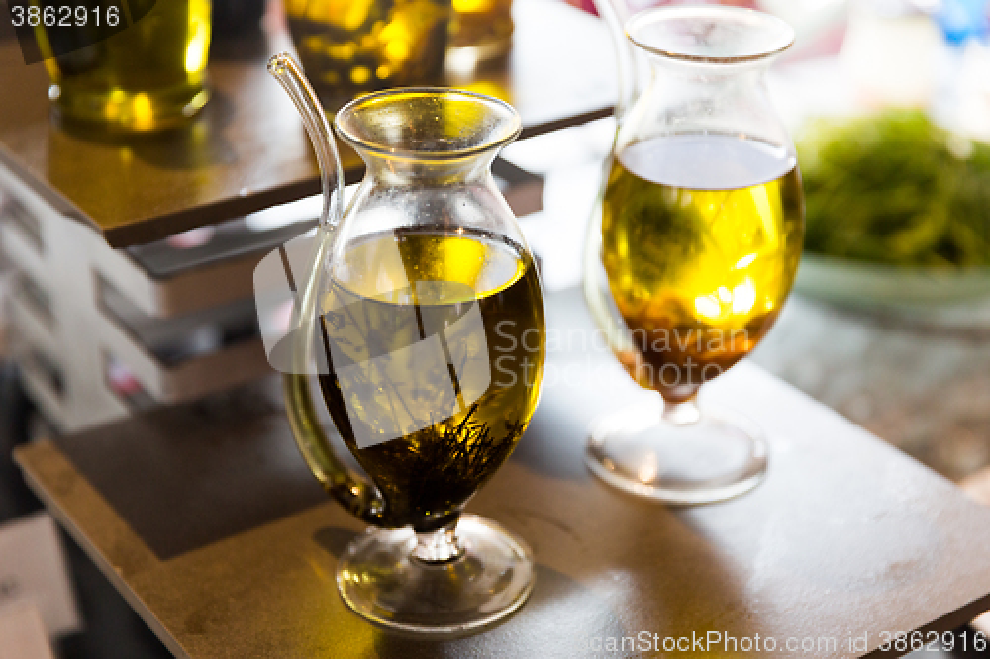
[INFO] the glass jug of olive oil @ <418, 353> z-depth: 49.8 cm
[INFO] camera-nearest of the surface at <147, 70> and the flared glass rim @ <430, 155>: The flared glass rim @ <430, 155>
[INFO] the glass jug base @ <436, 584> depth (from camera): 56.3 cm
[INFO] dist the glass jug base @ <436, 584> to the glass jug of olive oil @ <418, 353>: 10.3 cm
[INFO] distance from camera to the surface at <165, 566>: 57.2 cm
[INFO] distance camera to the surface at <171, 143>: 58.8 cm
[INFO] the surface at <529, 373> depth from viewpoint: 52.0 cm
